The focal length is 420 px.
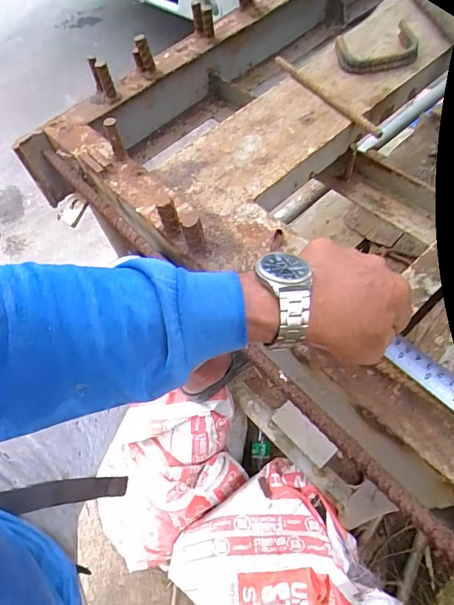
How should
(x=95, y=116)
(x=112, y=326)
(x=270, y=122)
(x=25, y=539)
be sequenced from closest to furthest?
(x=112, y=326) < (x=25, y=539) < (x=270, y=122) < (x=95, y=116)

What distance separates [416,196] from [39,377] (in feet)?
1.780

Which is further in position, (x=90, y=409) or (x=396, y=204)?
(x=396, y=204)

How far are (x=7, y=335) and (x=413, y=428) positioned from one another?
0.309 m

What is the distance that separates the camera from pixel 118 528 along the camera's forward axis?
102.6 centimetres

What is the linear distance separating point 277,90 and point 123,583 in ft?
3.984

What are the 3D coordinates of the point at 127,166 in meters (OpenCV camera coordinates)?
(-0.130, -0.179, 0.552)

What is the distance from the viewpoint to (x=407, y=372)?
34.2 centimetres

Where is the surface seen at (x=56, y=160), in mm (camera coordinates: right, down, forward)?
(-253, -211, 624)

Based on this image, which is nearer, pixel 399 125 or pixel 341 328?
pixel 341 328

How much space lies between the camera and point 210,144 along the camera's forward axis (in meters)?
0.555

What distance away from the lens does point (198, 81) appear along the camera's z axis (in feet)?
2.436

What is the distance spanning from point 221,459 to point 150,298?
862 mm

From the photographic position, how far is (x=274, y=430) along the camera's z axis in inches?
35.26

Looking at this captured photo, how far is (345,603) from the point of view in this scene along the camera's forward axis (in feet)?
2.996

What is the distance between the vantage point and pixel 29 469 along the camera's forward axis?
0.408 m

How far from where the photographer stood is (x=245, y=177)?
515 millimetres

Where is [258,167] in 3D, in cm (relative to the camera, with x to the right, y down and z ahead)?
(4.0, -16.9, 52.3)

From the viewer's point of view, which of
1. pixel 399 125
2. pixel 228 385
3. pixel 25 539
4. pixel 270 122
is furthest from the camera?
pixel 399 125

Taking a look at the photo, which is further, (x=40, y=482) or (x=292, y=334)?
(x=40, y=482)

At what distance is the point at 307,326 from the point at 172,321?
0.272 ft

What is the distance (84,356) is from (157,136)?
591 mm

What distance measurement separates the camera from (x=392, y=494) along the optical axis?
0.339 m
